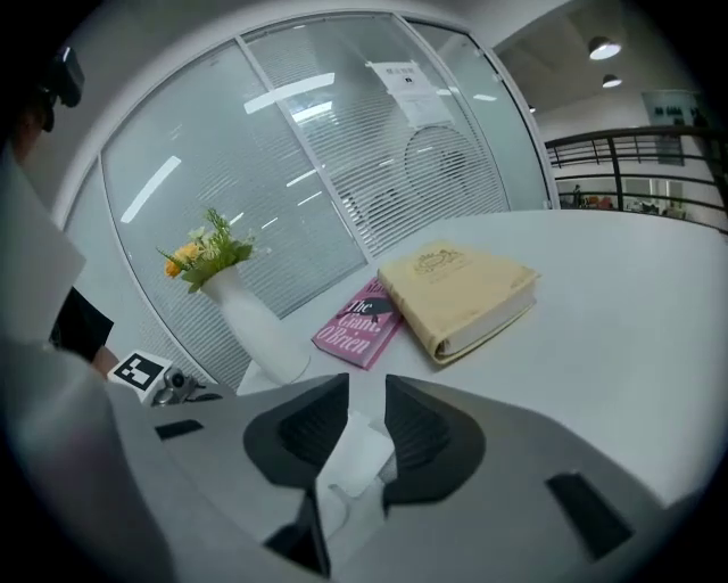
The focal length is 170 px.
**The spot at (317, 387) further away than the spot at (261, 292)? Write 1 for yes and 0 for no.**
0

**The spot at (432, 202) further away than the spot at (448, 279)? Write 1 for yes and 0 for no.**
1

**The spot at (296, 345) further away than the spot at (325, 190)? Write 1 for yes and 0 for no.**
0

